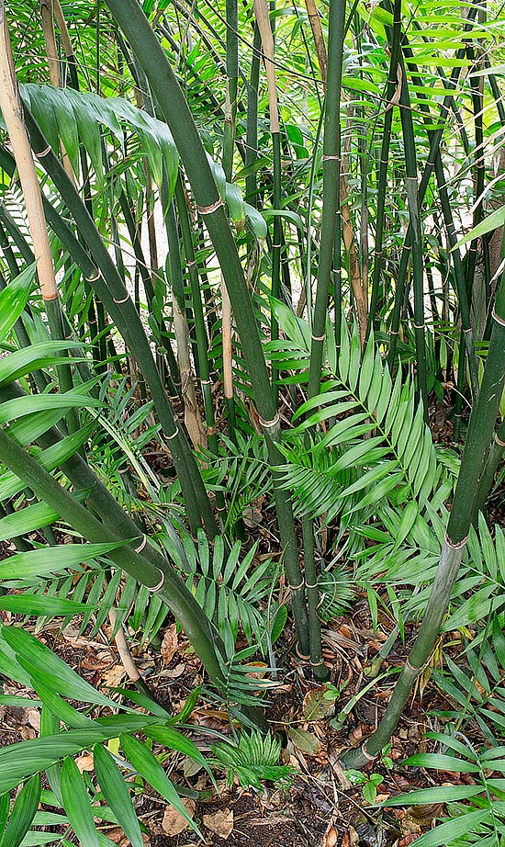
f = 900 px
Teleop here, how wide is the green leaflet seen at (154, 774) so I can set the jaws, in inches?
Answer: 0.8 in.
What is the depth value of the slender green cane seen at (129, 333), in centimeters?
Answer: 134.2 cm.
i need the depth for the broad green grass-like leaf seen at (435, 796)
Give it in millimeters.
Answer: 1240 mm.
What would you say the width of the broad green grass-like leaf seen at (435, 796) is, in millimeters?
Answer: 19 mm.
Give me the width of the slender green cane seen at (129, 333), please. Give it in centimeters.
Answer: 2.9 cm.
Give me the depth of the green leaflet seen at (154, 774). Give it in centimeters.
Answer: 98.5 cm.
